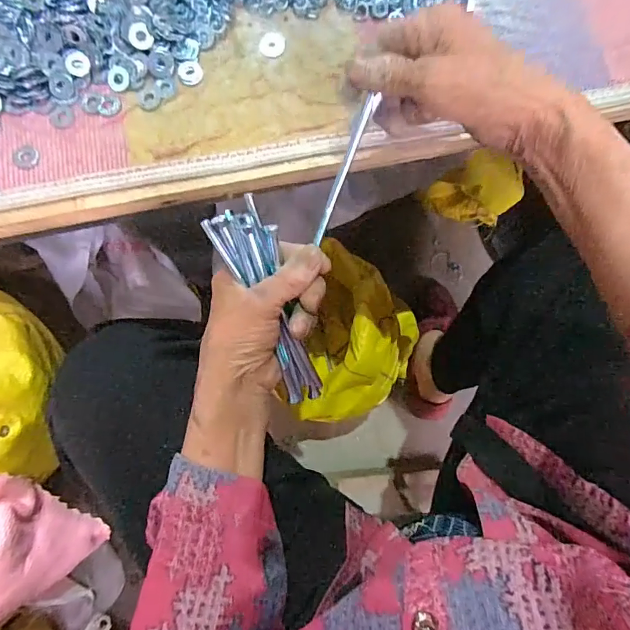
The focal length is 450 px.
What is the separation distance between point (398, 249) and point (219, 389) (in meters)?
0.640

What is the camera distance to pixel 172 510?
0.306 metres

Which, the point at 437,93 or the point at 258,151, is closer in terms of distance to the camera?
the point at 437,93

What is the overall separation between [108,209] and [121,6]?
0.161 metres

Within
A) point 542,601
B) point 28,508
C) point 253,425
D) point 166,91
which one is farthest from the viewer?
point 28,508

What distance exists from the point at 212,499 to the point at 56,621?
0.324m

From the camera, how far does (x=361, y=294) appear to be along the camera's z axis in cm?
62.0

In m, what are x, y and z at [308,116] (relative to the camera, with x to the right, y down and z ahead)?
(-0.005, -0.159, 0.356)

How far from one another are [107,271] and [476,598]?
544 millimetres

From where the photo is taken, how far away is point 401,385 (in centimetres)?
80.1

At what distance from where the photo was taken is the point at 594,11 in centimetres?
38.1

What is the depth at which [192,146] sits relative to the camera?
1.144 ft

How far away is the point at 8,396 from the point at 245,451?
242 millimetres

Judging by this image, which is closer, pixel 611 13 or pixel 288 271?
pixel 288 271

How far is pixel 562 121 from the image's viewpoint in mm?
245

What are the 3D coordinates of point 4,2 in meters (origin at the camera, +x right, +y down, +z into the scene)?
(-0.246, -0.248, 0.351)

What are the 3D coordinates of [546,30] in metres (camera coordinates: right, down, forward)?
(0.195, -0.240, 0.375)

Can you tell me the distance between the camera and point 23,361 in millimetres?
421

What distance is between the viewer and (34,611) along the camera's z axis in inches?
17.72

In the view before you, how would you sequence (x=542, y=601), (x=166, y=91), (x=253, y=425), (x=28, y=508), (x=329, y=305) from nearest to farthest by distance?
(x=542, y=601) → (x=253, y=425) → (x=166, y=91) → (x=28, y=508) → (x=329, y=305)

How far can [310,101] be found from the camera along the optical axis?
35.9 cm

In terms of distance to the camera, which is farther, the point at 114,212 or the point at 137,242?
the point at 137,242

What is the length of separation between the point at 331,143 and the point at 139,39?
17.4 centimetres
